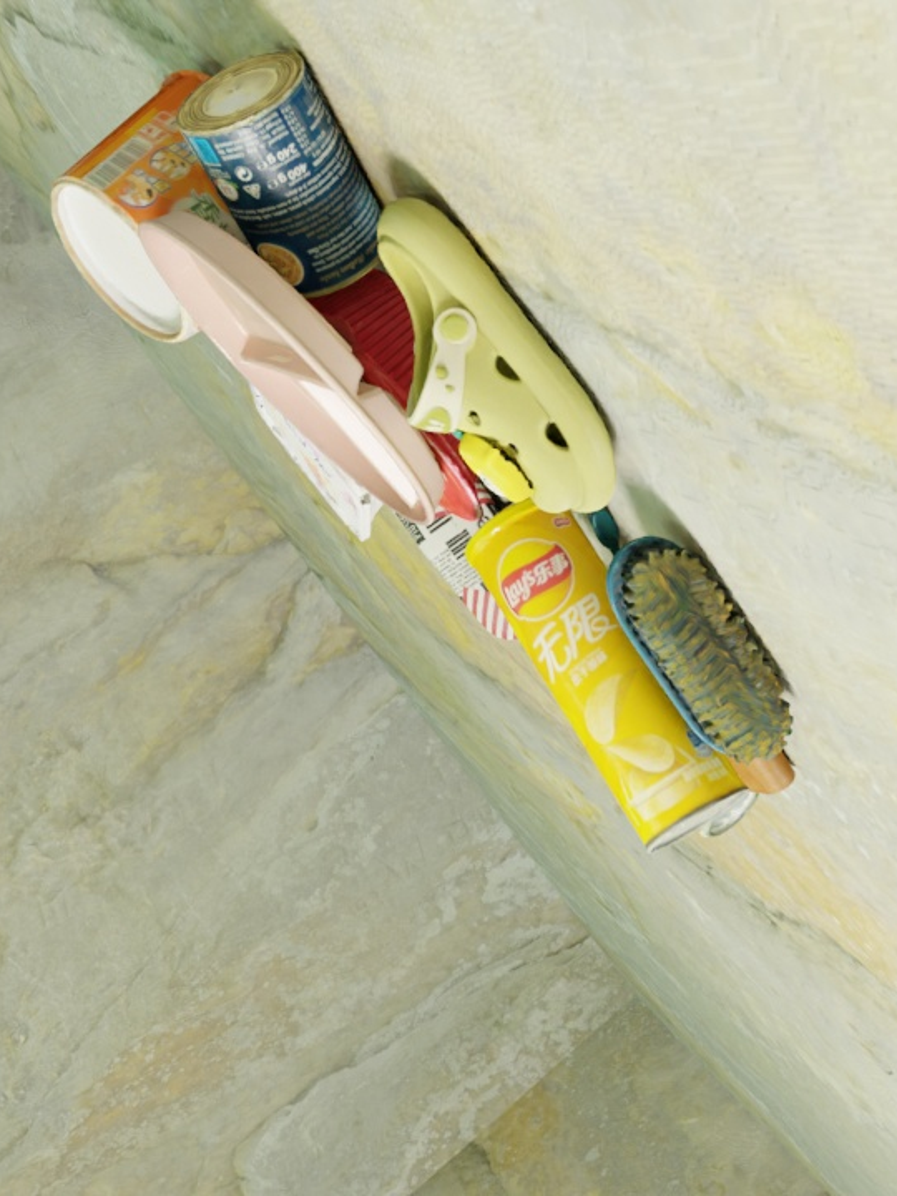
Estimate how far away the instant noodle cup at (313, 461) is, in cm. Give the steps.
Edge pixels: (251, 393), (375, 518)
Actual size ≈ 13.3 cm
Apparent size = √((375 − 251)² + (518 − 393)²) = 176 px
Focal length ≈ 1520 px
Distance = focal length × actual size / apparent size = 1520 × 13.3 / 176 = 114.9 cm
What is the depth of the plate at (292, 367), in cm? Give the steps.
Edge pixels: (149, 221), (437, 508)
Actual size ≈ 23.2 cm
Apparent size = √((437 − 149)² + (508 − 221)²) = 407 px
Distance = focal length × actual size / apparent size = 1520 × 23.2 / 407 = 86.6 cm
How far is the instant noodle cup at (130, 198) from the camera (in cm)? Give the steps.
Edge pixels: (178, 71), (178, 341)
Actual size ≈ 17.4 cm
Apparent size = 341 − 71 = 270 px
Distance = focal length × actual size / apparent size = 1520 × 17.4 / 270 = 98.0 cm
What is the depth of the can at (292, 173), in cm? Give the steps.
Edge pixels: (227, 66), (350, 284)
Actual size ≈ 13.6 cm
Apparent size = √((350 − 227)² + (284 − 66)²) = 250 px
Distance = focal length × actual size / apparent size = 1520 × 13.6 / 250 = 82.7 cm
